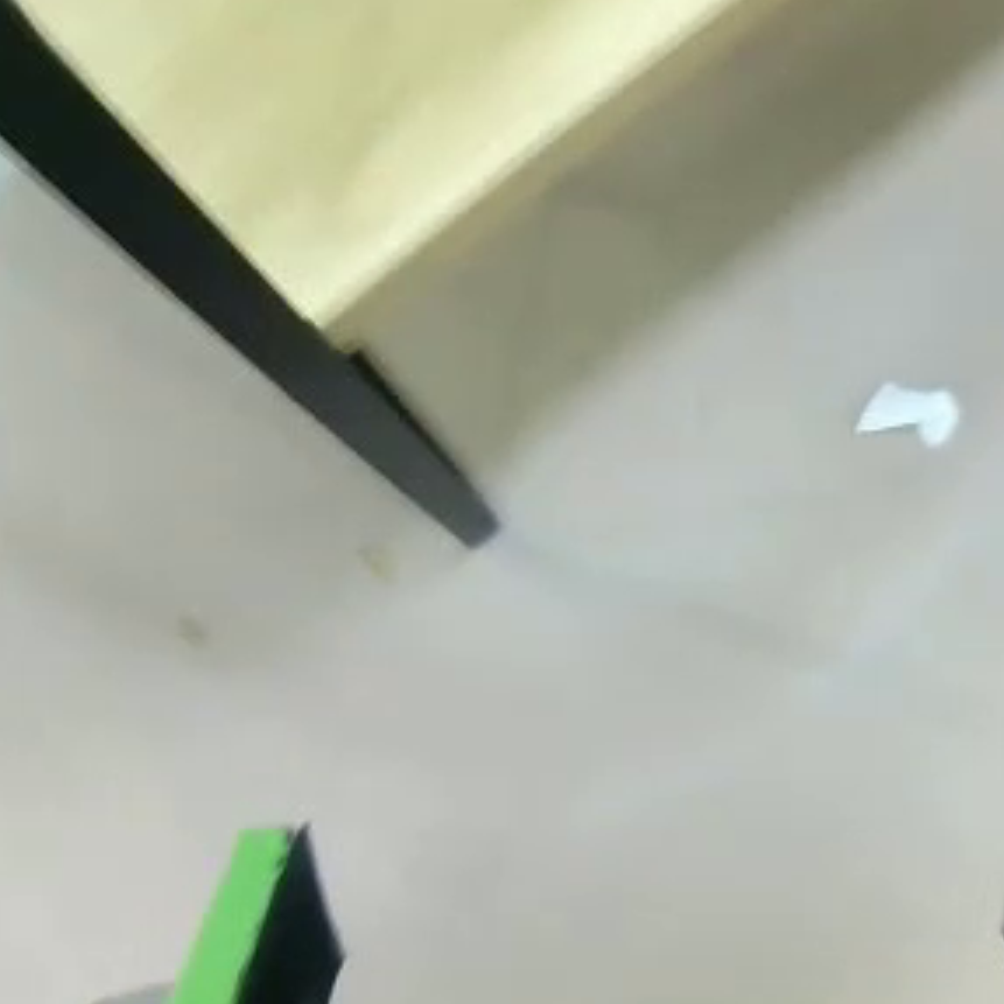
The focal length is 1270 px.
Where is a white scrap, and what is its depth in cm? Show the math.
Location: (897, 411)
Opposite edges: (870, 404), (959, 422)
Span in the image = sqrt((959 - 870)^2 + (422 - 404)^2) = 91 px
Actual span ≈ 2.6 cm
Depth = focal length * actual span / span in the image = 1270 * 2.6 / 91 = 36.3 cm
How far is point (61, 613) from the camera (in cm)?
36.1
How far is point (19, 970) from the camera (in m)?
0.338
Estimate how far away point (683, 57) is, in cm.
20.2
